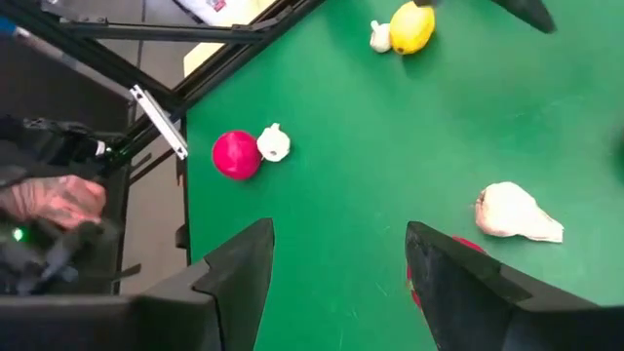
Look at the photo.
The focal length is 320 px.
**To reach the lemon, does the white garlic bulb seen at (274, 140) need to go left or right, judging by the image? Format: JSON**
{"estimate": "right"}

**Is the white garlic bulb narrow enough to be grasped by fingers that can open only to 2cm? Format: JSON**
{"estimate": false}

